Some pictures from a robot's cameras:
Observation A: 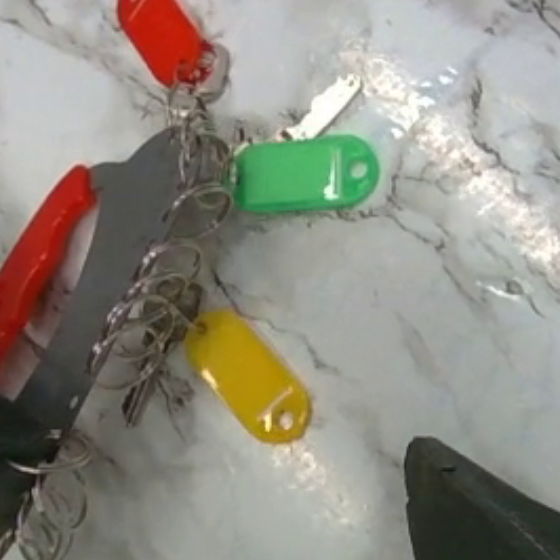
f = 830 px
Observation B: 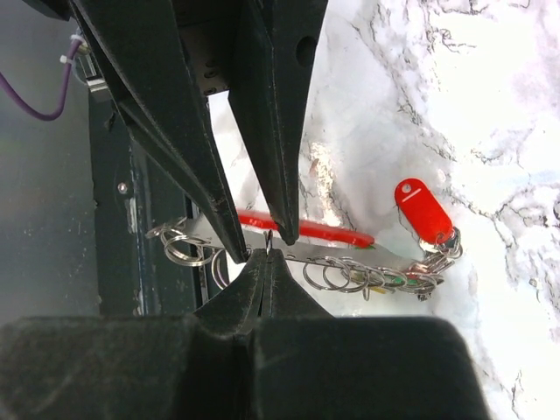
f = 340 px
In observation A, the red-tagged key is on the left.
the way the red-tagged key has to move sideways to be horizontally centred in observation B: left.
